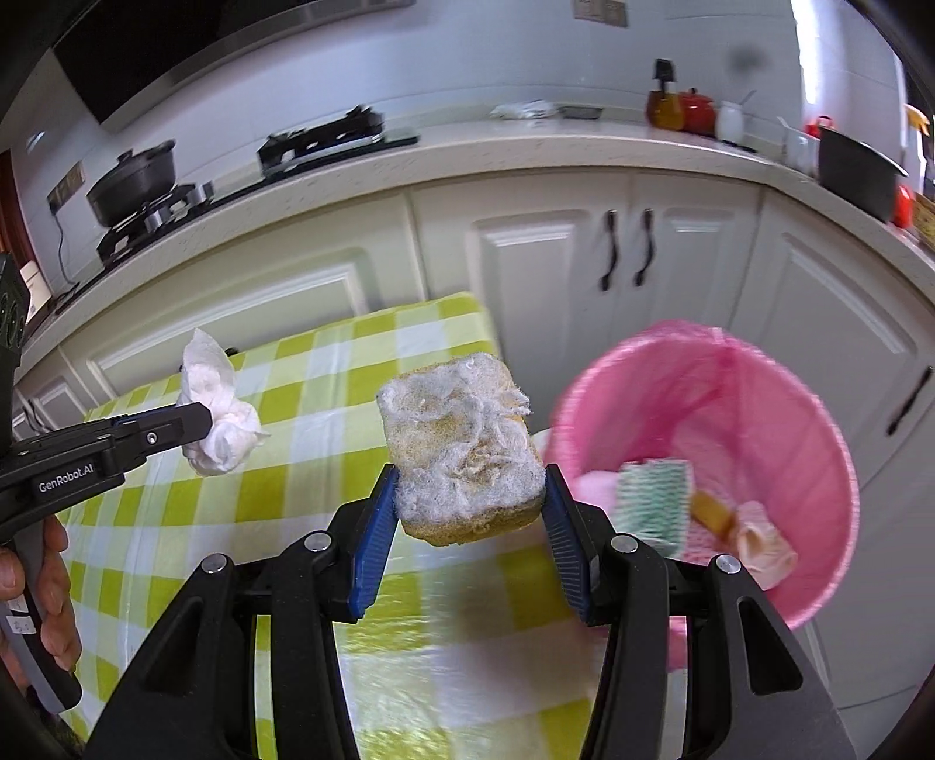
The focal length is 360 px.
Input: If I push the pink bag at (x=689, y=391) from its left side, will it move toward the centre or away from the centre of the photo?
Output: away from the centre
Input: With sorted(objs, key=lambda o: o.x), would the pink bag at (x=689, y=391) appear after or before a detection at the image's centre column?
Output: after
